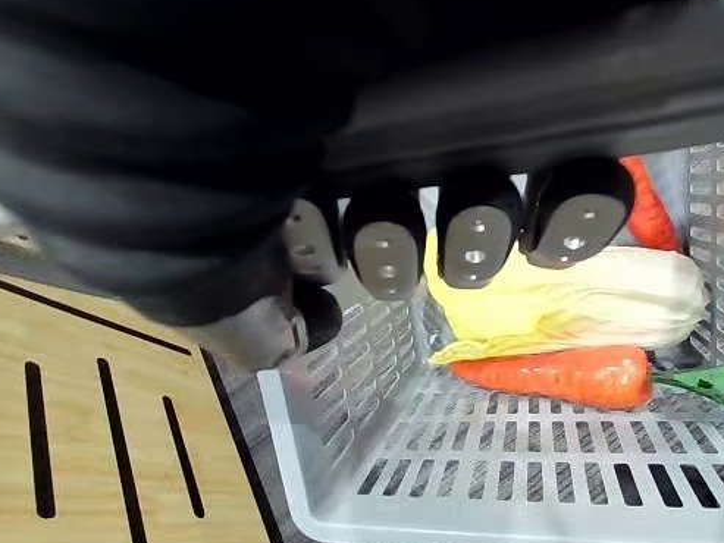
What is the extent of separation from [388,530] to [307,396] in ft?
0.273

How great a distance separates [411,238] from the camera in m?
0.090

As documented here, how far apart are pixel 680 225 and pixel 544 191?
295 mm

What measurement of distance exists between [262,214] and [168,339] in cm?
97.4

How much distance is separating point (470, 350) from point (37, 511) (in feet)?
1.839

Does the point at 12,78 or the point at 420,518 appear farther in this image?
the point at 420,518

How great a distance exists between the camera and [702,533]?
188 mm

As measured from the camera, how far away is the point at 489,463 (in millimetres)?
257

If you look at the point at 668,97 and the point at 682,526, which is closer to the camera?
the point at 668,97

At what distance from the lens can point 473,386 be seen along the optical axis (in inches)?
13.07

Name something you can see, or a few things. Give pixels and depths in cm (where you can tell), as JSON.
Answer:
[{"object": "carrot", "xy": [554, 376], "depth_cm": 29.3}, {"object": "white slatted basket", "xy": [547, 504], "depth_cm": 22.0}, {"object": "pale yellow leafy vegetable", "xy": [577, 298]}]

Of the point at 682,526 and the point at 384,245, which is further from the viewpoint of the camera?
the point at 682,526

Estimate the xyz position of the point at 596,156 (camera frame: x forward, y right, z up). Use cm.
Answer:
(7.8, 4.2, 2.0)

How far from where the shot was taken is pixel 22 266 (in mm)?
117

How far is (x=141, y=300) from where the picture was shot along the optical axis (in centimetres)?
6.4

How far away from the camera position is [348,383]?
27.7cm

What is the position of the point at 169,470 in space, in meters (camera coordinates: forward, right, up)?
(0.720, -0.311, -0.323)

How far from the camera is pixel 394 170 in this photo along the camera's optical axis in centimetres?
8.5
